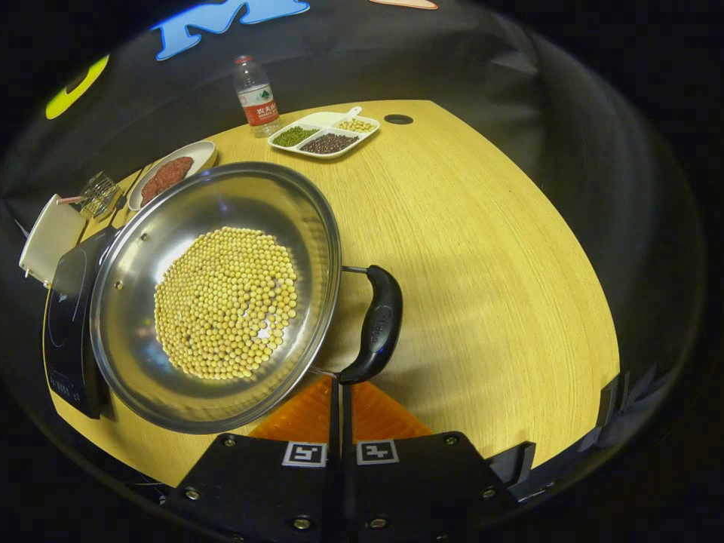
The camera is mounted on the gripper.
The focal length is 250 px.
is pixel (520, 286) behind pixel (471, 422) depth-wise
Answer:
yep
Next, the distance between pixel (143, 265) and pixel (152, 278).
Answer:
Roughly 0.024 metres.
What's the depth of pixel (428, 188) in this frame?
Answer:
The depth is 0.267 metres.
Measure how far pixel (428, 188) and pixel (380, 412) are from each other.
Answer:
Looks like 0.263 metres.
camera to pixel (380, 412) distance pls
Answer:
Somewhere near 0.095 metres.
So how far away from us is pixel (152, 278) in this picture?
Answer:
0.207 metres.
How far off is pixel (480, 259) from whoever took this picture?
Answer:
0.215 metres or so.
